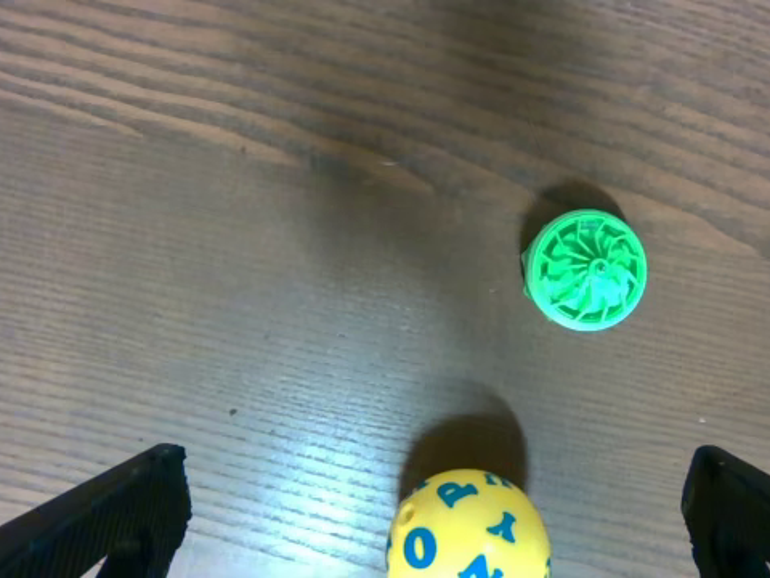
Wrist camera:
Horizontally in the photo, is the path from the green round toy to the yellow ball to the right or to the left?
left

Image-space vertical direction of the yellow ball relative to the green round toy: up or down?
down

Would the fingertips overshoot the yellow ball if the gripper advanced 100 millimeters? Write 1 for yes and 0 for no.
1

